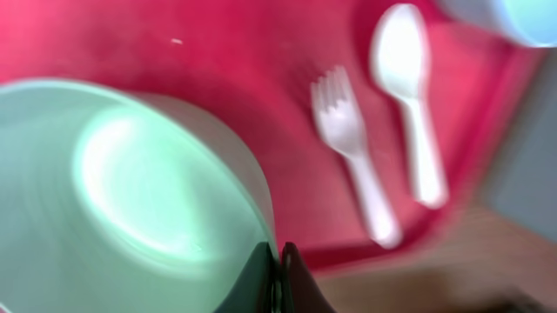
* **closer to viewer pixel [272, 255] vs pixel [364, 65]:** Pixel [272, 255].
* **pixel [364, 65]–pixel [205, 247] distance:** 13.2 cm.
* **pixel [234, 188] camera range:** 13.8 cm.
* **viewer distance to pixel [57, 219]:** 12.2 cm.
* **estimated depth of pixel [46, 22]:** 11.0 cm.
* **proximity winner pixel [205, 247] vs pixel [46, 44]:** Pixel [46, 44].
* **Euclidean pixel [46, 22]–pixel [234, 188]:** 10.1 cm.
